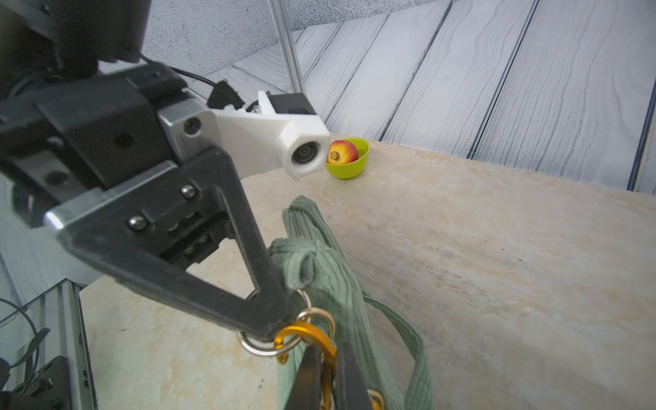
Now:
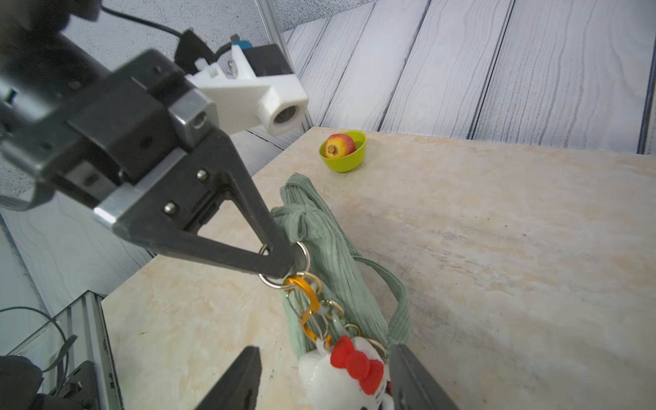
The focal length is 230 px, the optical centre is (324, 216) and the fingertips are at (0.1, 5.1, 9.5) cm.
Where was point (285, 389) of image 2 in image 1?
[272, 400]
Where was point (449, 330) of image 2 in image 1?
[444, 351]
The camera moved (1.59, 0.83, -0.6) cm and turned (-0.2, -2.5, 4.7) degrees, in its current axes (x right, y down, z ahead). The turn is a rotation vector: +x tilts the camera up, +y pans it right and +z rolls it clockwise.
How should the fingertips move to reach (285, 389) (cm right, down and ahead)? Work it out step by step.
In image 1: (272, 400)
Lens distortion: small, but non-square pixels can throw off triangulation
Depth by eye ≈ 26.3 cm
Right of the camera ≈ -4.4 cm
Down from the camera ≈ 18.5 cm
Offset = (right, down, depth) − fingertips = (-4.4, 18.5, 26.3) − (0.1, 5.1, 9.5) = (-4.5, 13.4, 16.8) cm
Would the fingertips close on that exact spot? no
